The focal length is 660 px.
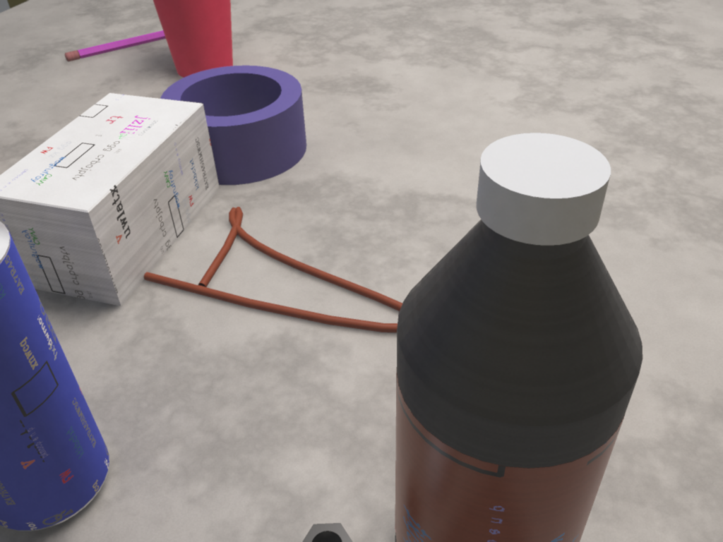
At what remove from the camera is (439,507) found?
20.4cm

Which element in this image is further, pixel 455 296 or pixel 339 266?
pixel 339 266

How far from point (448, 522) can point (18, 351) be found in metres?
0.157

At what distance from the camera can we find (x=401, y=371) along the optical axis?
7.59 inches

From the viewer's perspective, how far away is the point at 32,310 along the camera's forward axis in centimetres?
23.6

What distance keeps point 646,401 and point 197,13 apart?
0.492 meters

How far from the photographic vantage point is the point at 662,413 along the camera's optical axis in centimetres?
32.2

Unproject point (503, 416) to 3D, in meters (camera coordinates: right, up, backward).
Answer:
(0.036, -0.037, -0.167)

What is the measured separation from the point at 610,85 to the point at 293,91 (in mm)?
299

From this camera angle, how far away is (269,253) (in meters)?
0.421

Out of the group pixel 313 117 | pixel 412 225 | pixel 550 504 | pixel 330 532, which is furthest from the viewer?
pixel 313 117

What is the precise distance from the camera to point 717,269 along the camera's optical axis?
403mm

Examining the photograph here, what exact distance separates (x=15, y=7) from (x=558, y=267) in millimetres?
882

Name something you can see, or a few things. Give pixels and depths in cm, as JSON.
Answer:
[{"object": "box", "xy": [109, 195], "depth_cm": 36.3}]

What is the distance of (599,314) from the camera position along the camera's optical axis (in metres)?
0.167

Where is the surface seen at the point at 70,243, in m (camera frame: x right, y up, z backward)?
(-0.162, 0.015, -0.369)

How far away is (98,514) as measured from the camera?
289mm

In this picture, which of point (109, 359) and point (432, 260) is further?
point (432, 260)
